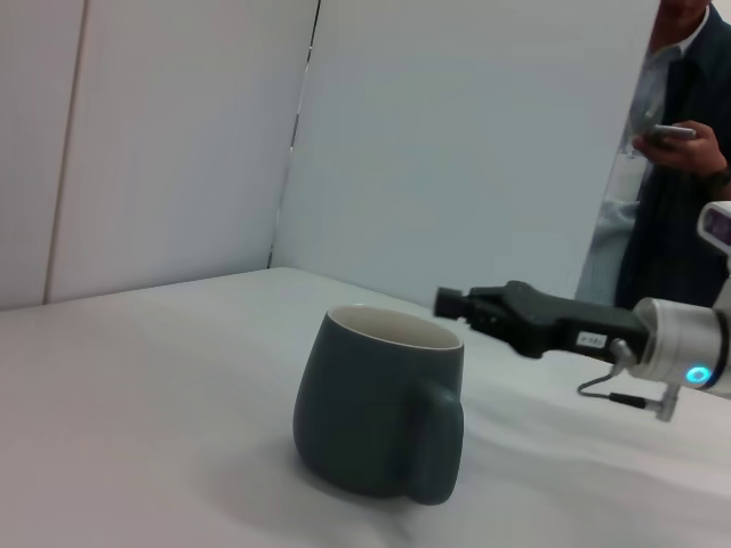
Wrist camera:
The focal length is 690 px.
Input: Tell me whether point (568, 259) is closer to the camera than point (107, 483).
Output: No.
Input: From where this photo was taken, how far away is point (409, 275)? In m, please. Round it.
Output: Roughly 0.88 m.
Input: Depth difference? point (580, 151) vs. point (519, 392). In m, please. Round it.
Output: Point (580, 151) is 0.18 m farther back.
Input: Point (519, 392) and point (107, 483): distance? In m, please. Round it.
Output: I get 0.38 m.
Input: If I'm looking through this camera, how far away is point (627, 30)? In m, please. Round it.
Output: Roughly 0.76 m from the viewpoint.
